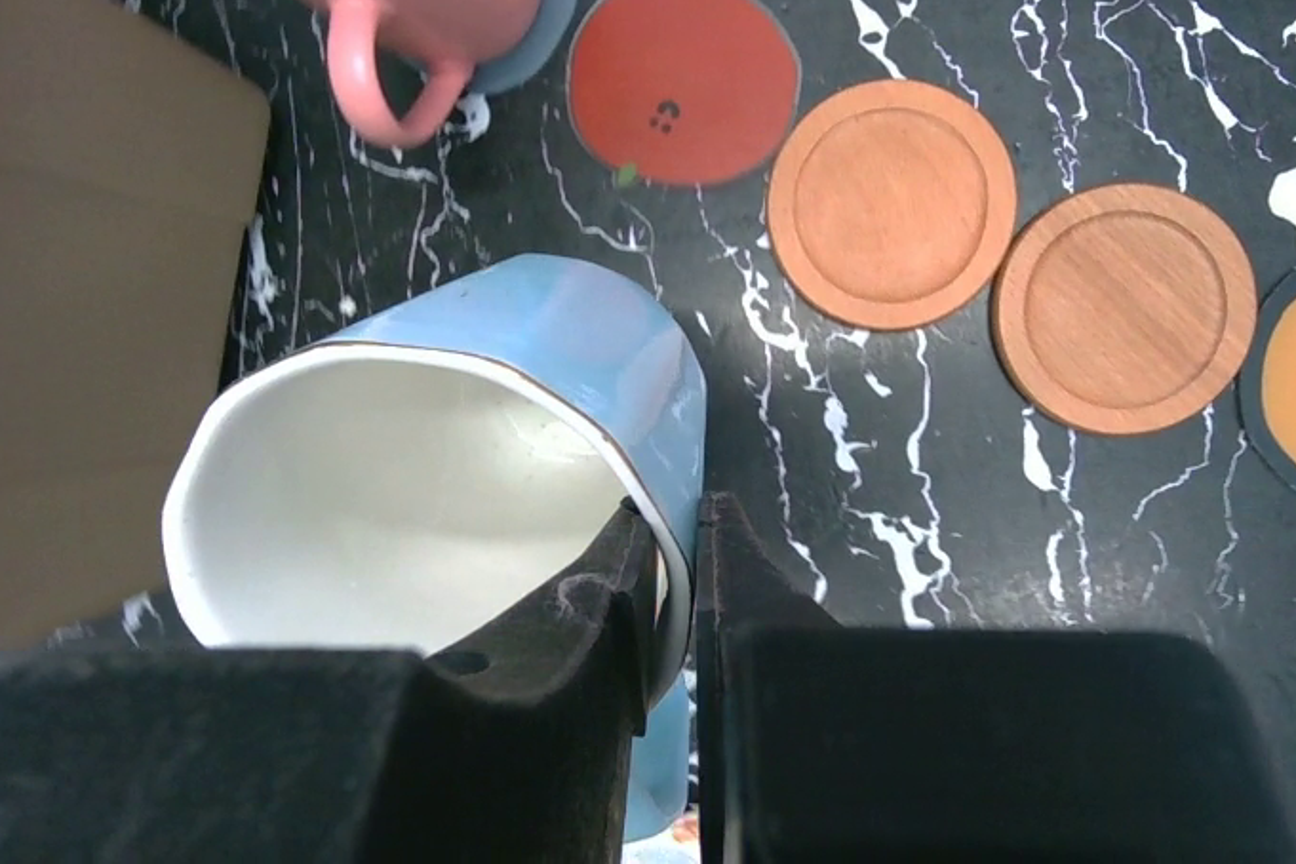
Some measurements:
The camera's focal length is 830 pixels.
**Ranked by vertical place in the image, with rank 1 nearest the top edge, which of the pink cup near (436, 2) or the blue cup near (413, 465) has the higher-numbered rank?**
the blue cup

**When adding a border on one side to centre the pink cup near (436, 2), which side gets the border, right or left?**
left

